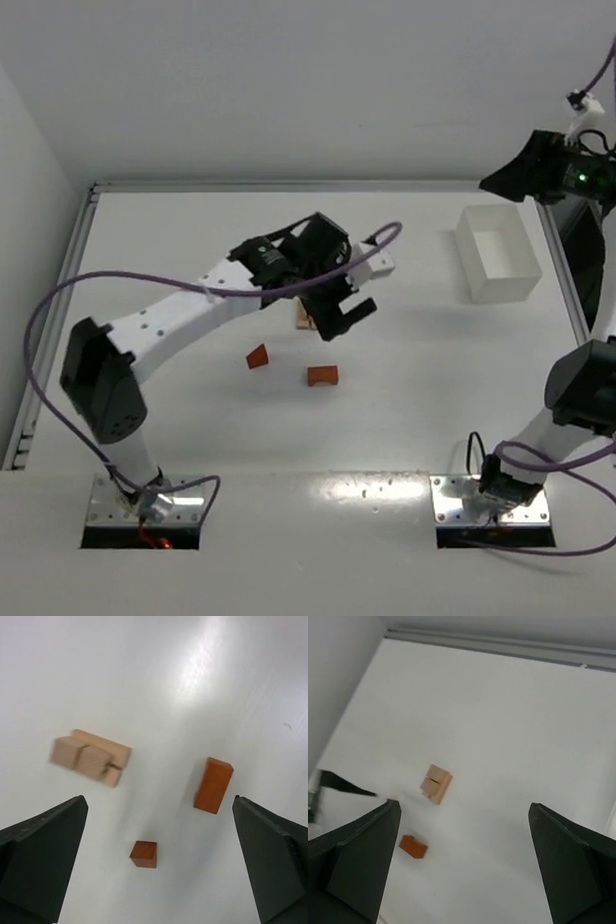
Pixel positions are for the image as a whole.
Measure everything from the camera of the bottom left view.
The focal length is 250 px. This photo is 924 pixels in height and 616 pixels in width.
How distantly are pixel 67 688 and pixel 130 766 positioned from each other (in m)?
0.126

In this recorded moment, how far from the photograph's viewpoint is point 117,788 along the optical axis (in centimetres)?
34.5

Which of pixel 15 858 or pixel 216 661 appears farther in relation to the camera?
pixel 216 661

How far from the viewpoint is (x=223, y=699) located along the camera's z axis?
29.7cm

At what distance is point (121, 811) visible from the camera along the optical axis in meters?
0.352

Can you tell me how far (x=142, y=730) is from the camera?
0.322 m

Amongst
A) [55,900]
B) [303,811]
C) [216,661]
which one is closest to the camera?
[55,900]

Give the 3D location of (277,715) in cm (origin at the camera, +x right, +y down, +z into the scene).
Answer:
(14.8, -6.5, 29.1)

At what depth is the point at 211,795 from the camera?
0.296 metres

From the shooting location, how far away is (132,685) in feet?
1.021

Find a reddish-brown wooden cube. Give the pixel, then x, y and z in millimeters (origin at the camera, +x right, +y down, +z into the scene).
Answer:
(143, 854), at (-14, 113, 336)

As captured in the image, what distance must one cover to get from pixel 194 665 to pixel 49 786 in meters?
0.253

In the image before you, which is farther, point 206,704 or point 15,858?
point 206,704

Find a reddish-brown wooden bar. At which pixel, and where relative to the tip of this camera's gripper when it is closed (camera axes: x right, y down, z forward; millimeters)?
(212,784), offset (66, -2, 144)

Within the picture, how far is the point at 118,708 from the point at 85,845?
203 mm

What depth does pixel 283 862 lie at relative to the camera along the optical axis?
0.268 ft

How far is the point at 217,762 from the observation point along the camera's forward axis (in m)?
0.297

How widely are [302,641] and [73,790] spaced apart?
1.110 ft

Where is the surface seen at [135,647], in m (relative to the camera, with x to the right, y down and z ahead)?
(-0.022, -0.146, 0.301)
